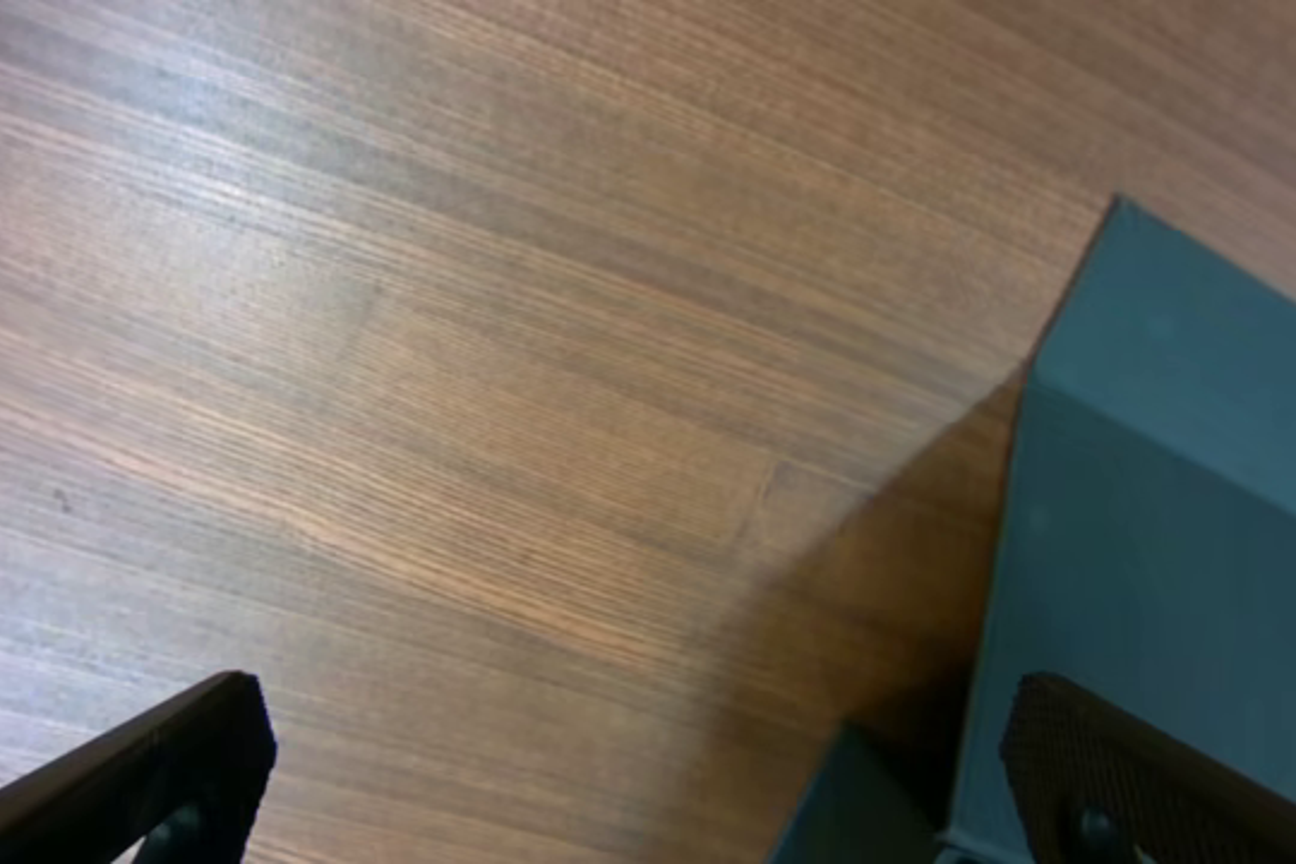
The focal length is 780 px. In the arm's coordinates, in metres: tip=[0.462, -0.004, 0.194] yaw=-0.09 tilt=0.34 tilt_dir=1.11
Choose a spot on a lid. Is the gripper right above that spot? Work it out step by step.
Lid: at (1220, 555)
Spot straight below the gripper: (573, 445)
Gap right in the image ≈ 0.270 m
Gap up in the image ≈ -0.047 m
Image right, in the arm's axes = (cos(yaw), sin(yaw)) = (cos(-0.09), sin(-0.09)) = (0.996, -0.090)
Image up, in the arm's axes = (-sin(yaw), cos(yaw)) = (0.090, 0.996)
Move = gap right * image right + gap up * image up = 0.270 * (0.996, -0.090) + (-0.047) * (0.090, 0.996) = (0.265, -0.071) m
Goal = tip + move = (0.462, -0.004) + (0.265, -0.071) = (0.727, -0.075) m
Length of the move = sqrt(0.265^2 + (-0.071)^2) = 0.274 m
Lined up (within 0.02 m)? 0.274 >= 0.02, so no
